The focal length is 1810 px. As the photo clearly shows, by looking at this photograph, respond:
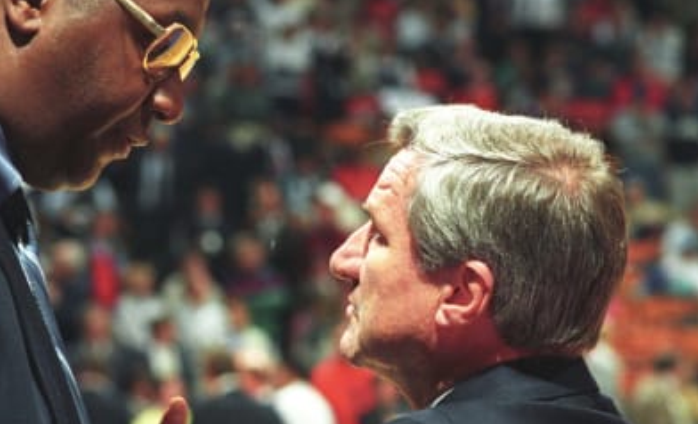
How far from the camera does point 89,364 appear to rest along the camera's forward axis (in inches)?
410

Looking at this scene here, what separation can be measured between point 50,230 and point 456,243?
36.0ft

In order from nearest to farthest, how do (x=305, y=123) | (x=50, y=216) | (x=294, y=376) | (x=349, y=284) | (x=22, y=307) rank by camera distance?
(x=22, y=307), (x=349, y=284), (x=294, y=376), (x=50, y=216), (x=305, y=123)

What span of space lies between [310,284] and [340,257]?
10615 millimetres

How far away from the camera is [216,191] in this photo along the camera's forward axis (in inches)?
546

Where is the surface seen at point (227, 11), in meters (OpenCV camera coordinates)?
(-1.10, -1.80, 16.21)

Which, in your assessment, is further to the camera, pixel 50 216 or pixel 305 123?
pixel 305 123

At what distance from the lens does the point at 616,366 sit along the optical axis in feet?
41.6

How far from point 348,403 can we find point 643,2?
11.6 metres

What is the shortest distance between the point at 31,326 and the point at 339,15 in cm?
1542

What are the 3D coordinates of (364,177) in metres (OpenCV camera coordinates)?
(0.12, -0.28, 14.55)

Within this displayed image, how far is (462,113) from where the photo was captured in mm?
2089

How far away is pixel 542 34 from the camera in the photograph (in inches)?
725

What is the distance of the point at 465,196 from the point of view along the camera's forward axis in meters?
1.97

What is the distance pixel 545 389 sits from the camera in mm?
1996

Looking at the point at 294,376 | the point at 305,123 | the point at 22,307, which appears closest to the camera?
the point at 22,307

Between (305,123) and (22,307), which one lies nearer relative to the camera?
(22,307)

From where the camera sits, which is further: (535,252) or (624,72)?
(624,72)

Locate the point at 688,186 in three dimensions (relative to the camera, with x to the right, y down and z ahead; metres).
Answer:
(3.12, -0.24, 16.79)

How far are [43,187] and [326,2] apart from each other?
15339mm

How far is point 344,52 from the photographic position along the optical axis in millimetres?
16498

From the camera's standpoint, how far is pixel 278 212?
13814 millimetres

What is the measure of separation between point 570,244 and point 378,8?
627 inches
